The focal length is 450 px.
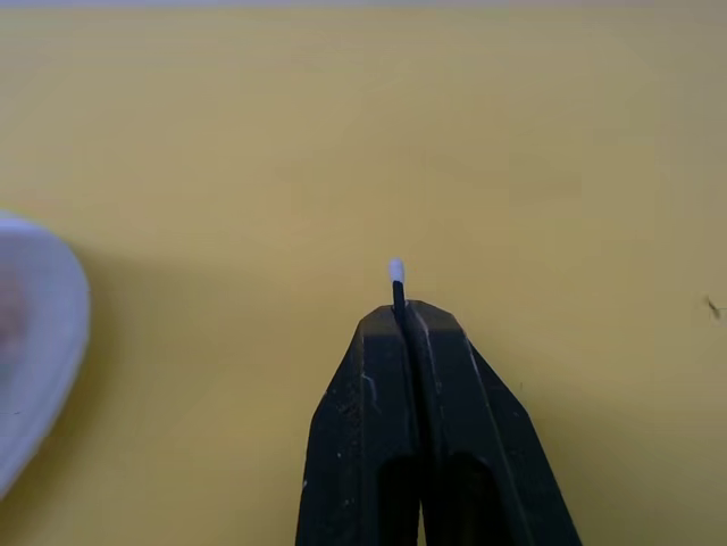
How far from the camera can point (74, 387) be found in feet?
0.333

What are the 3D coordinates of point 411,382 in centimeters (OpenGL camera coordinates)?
(0.7, -1.7, -6.8)

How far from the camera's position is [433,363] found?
0.070m

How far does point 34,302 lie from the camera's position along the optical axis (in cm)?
11.0

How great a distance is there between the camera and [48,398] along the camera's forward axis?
0.093 meters

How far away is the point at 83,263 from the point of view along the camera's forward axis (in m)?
0.131

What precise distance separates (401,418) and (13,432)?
0.080m

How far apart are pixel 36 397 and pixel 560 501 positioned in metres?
0.102

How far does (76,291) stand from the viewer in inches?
4.48

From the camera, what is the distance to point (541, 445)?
62mm

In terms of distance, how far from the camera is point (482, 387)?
0.066 metres

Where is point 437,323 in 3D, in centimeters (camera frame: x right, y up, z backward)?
(1.3, -1.0, -8.0)

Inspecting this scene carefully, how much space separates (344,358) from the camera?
79mm

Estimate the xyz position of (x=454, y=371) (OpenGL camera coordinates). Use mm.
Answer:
(14, -16, -68)
